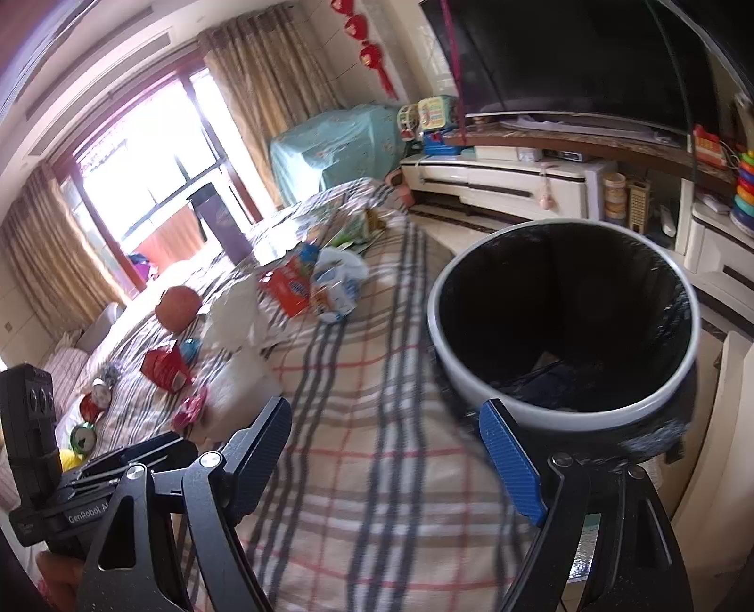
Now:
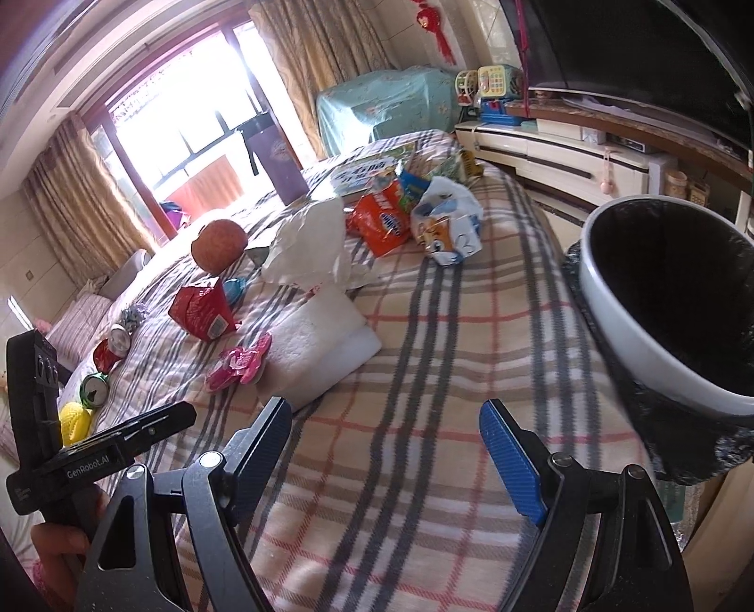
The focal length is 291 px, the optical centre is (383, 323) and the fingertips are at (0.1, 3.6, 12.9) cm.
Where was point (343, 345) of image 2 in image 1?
[253, 392]
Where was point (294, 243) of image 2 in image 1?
[221, 316]
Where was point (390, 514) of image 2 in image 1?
[283, 507]
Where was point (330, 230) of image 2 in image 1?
[246, 304]
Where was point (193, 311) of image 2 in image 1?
[158, 370]
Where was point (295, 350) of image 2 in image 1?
[223, 397]
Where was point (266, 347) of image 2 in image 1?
[204, 395]
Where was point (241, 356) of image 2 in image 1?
[191, 402]
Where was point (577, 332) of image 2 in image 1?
[415, 369]
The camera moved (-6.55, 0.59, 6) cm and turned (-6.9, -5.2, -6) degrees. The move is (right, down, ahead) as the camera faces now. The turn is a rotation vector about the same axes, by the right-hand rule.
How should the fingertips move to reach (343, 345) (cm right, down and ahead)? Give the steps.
Match in image 1: (253, 392)
Lens distortion: too large to triangulate
Depth by eye ~ 16.2 cm
Right of the camera = (x - centre x) * depth / focal length = (343 - 383) * 16.2 / 291 = -2.2 cm
Down from the camera = (y - centre y) * depth / focal length = (345 - 323) * 16.2 / 291 = 1.2 cm
Offset = (right, down, depth) - fingertips = (-2.2, 1.2, 16.2) - (0.1, 3.6, 12.9) = (-2.3, -2.4, 3.3) cm
Between the fingers? no
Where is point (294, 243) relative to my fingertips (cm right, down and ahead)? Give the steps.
Match in image 1: (221, 316)
Lens distortion: too large to triangulate
Depth by eye ~ 19.6 cm
Right of the camera ~ -6.4 cm
Down from the camera ~ -5.8 cm
Offset = (right, down, depth) - fingertips = (-6.4, -5.8, 19.6) - (0.1, 3.6, 12.9) = (-6.5, -9.4, 6.7) cm
Between the fingers? no
